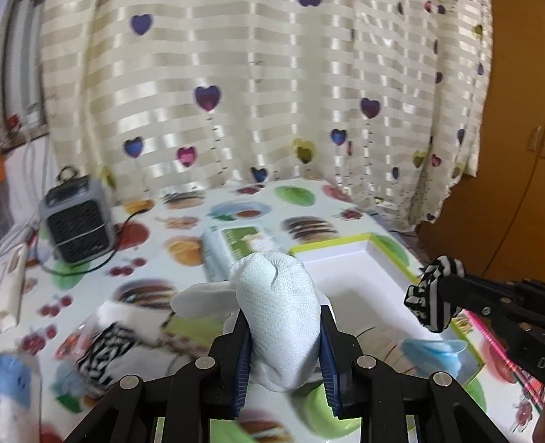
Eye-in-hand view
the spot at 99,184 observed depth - 31.8 centimetres
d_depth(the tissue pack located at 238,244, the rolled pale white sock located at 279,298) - 21.0 centimetres
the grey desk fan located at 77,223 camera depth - 30.2 centimetres
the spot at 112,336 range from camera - 21.4 centimetres
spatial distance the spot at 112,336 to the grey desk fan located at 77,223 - 19.2 centimetres
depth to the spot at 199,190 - 58.9 centimetres
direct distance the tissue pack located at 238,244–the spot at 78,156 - 43.2 centimetres
